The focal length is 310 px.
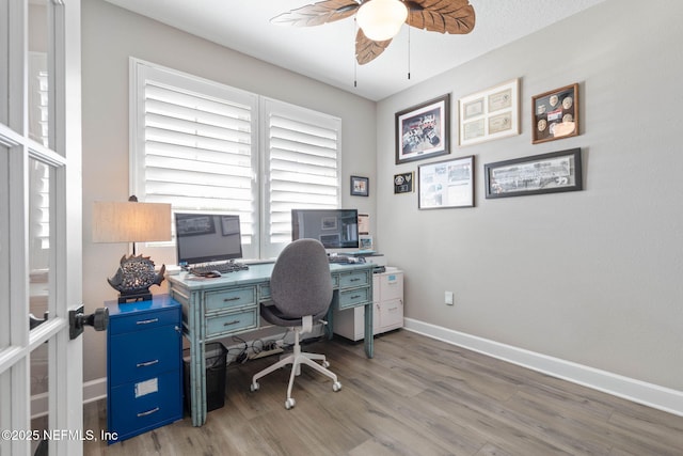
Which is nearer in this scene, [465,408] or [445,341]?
[465,408]

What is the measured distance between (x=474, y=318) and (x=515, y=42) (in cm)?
248

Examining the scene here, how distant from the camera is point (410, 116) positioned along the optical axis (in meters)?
3.51

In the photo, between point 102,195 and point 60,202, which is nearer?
point 60,202

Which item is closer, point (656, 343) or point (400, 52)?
point (656, 343)

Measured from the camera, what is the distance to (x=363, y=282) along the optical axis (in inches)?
107

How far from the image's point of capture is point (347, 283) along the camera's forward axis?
2.61 metres

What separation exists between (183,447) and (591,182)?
312cm

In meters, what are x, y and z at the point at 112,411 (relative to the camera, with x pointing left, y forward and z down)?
(1.23, 1.66, 0.99)

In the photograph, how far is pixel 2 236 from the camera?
47cm

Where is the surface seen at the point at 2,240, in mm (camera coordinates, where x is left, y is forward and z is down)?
(523, 475, 20)

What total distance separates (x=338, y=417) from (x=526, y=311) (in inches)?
69.7

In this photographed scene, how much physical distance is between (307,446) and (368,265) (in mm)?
1430

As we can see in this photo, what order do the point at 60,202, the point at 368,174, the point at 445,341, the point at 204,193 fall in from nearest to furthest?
the point at 60,202
the point at 204,193
the point at 445,341
the point at 368,174

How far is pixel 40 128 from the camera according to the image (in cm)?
60

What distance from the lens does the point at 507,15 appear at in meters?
2.30

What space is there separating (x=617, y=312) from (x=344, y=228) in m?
2.15

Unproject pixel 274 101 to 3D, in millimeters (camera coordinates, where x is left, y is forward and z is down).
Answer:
(645, 2980, -1218)

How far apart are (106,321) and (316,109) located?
3.00 meters

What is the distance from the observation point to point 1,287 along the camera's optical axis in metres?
0.47

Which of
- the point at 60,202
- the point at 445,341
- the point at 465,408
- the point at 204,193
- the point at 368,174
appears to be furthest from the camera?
the point at 368,174

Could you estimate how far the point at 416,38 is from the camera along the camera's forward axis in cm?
259

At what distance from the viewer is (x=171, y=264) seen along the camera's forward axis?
7.88 feet
